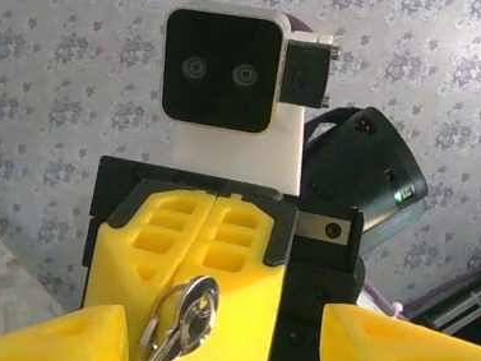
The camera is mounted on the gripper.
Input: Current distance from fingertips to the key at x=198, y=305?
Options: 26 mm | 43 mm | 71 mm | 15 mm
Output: 15 mm
